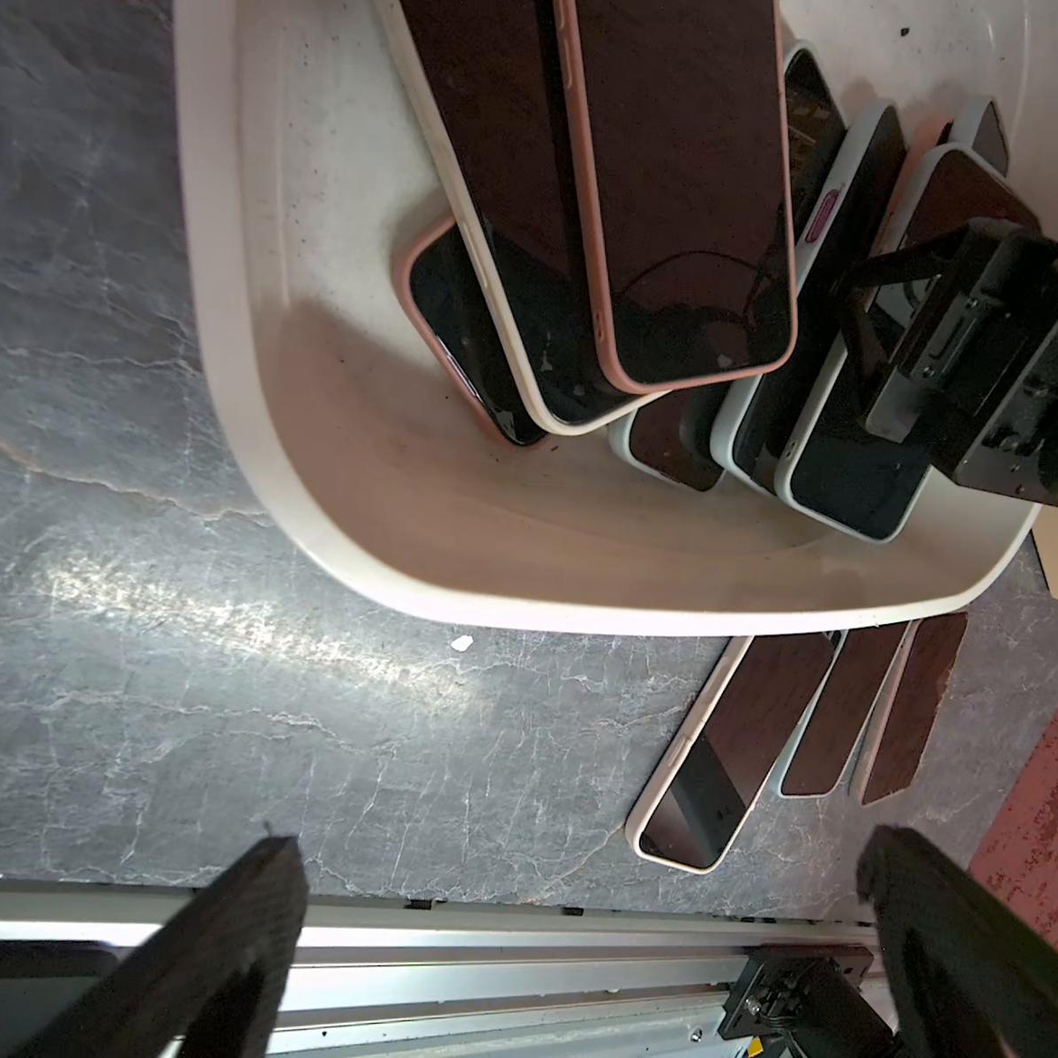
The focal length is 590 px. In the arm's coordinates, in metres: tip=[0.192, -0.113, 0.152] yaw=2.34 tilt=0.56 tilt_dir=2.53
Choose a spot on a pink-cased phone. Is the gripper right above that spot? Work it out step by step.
Pink-cased phone: at (681, 182)
Going straight down, the gripper lands at: (378, 546)
Offset right in the picture ≈ 0.093 m
Offset up in the picture ≈ 0.108 m
Picture right, in the arm's axes = (cos(yaw), sin(yaw)) = (cos(2.34), sin(2.34)) = (-0.696, 0.718)
Picture up, in the arm's axes = (-sin(yaw), cos(yaw)) = (-0.718, -0.696)
Move = offset right × picture right + offset up × picture up = 0.093 × (-0.696, 0.718) + 0.108 × (-0.718, -0.696) = (-0.142, -0.008) m
New position = tip + move = (0.192, -0.113) + (-0.142, -0.008) = (0.050, -0.121) m
Length of the move = √((-0.142)² + (-0.008)²) = 0.142 m
Lined up (within 0.02 m)? 0.142 ≥ 0.02, so no
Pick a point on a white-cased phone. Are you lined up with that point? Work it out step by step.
White-cased phone: at (849, 458)
Going straight down, the gripper lands at: (378, 546)
Offset right in the picture ≈ 0.185 m
Offset up in the picture ≈ 0.016 m
Picture right, in the arm's axes = (cos(yaw), sin(yaw)) = (cos(2.34), sin(2.34)) = (-0.696, 0.718)
Picture up, in the arm's axes = (-sin(yaw), cos(yaw)) = (-0.718, -0.696)
Move = offset right × picture right + offset up × picture up = 0.185 × (-0.696, 0.718) + 0.016 × (-0.718, -0.696) = (-0.140, 0.122) m
New position = tip + move = (0.192, -0.113) + (-0.140, 0.122) = (0.052, 0.009) m
Length of the move = √((-0.140)² + 0.122²) = 0.186 m
Lined up (within 0.02 m)? 0.186 ≥ 0.02, so no
